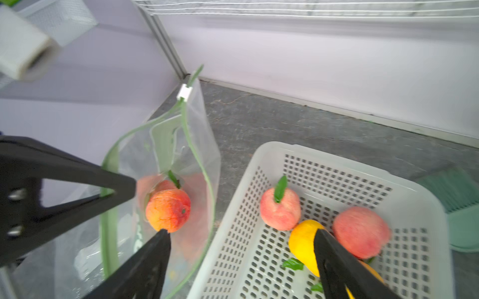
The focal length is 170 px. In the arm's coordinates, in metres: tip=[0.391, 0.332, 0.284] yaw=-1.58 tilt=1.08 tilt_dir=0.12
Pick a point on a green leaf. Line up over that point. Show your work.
Green leaf: pixel (280, 188)
Going straight down, the gripper lands at: (272, 260)
Offset right in the picture ≈ 0.028 m
Offset up in the picture ≈ 0.101 m
Picture right, in the arm's axes = (cos(yaw), sin(yaw)) = (cos(-1.58), sin(-1.58)) = (-0.009, -1.000)
Picture up, in the arm's axes = (-sin(yaw), cos(yaw)) = (1.000, -0.009)
Move = offset right × picture right + offset up × picture up = 0.028 × (-0.009, -1.000) + 0.101 × (1.000, -0.009) = (0.101, -0.029) m
Goal = tip + move = (0.391, 0.332) + (0.101, -0.029) = (0.492, 0.303) m
Distance to move = √(0.101² + (-0.029)²) = 0.105 m
Already lined up (within 0.02 m)? 0.105 ≥ 0.02, so no
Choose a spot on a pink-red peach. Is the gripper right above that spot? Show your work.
Pink-red peach: pixel (361, 231)
Going straight down, the gripper lands at: (272, 260)
Offset right in the picture ≈ 0.138 m
Offset up in the picture ≈ 0.033 m
Picture right, in the arm's axes = (cos(yaw), sin(yaw)) = (cos(-1.58), sin(-1.58)) = (-0.009, -1.000)
Picture up, in the arm's axes = (-sin(yaw), cos(yaw)) = (1.000, -0.009)
Move = offset right × picture right + offset up × picture up = 0.138 × (-0.009, -1.000) + 0.033 × (1.000, -0.009) = (0.032, -0.138) m
Goal = tip + move = (0.391, 0.332) + (0.032, -0.138) = (0.423, 0.194) m
Distance to move = √(0.032² + (-0.138)²) = 0.142 m
Lined up (within 0.02 m)? 0.142 ≥ 0.02, so no
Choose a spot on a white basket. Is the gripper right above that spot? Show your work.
White basket: pixel (333, 183)
Going straight down, the gripper lands at: (272, 260)
Offset right in the picture ≈ 0.121 m
Offset up in the picture ≈ 0.108 m
Picture right, in the arm's axes = (cos(yaw), sin(yaw)) = (cos(-1.58), sin(-1.58)) = (-0.009, -1.000)
Picture up, in the arm's axes = (-sin(yaw), cos(yaw)) = (1.000, -0.009)
Move = offset right × picture right + offset up × picture up = 0.121 × (-0.009, -1.000) + 0.108 × (1.000, -0.009) = (0.107, -0.122) m
Goal = tip + move = (0.391, 0.332) + (0.107, -0.122) = (0.498, 0.210) m
Distance to move = √(0.107² + (-0.122)²) = 0.162 m
Lined up (within 0.02 m)? 0.162 ≥ 0.02, so no
